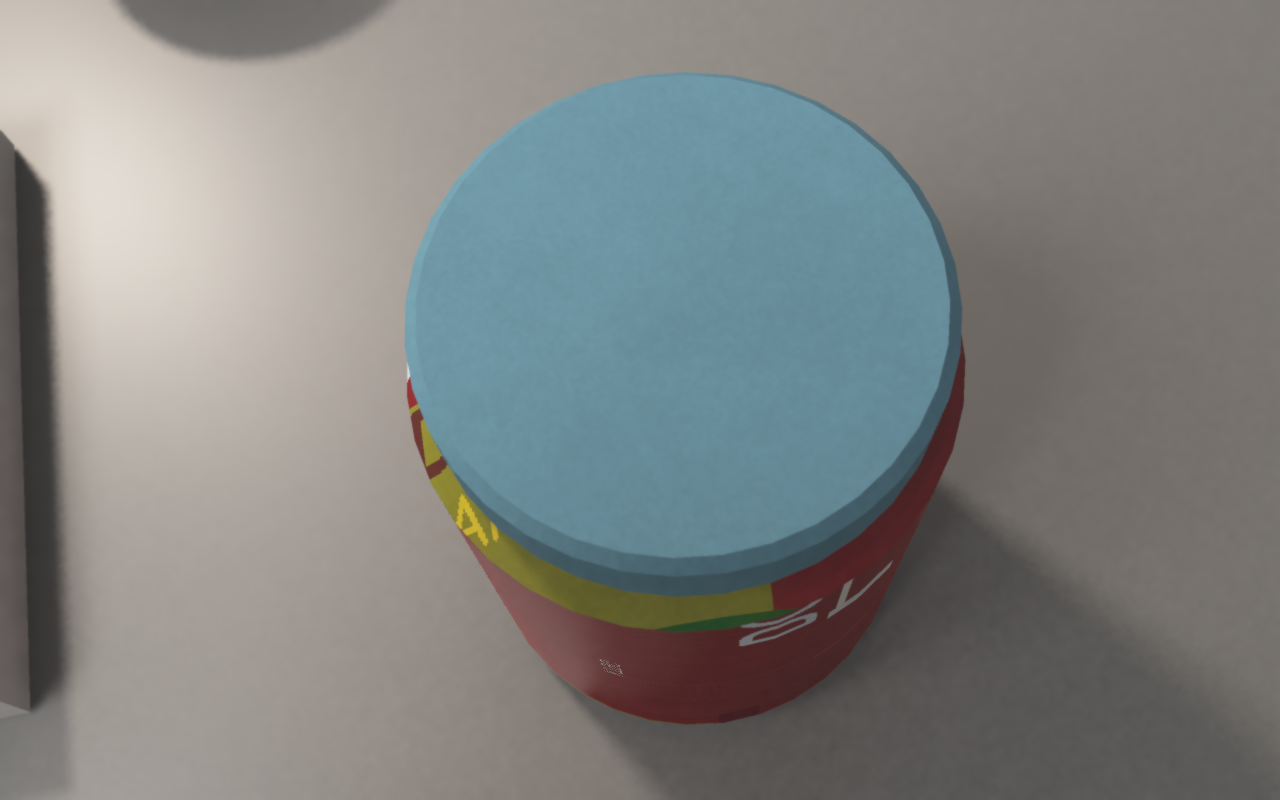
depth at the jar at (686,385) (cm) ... 18.8
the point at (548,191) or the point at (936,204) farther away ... point at (936,204)
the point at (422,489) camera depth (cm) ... 30.4
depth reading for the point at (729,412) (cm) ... 18.6
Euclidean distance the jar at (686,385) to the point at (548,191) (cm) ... 3.7
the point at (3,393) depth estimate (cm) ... 30.7
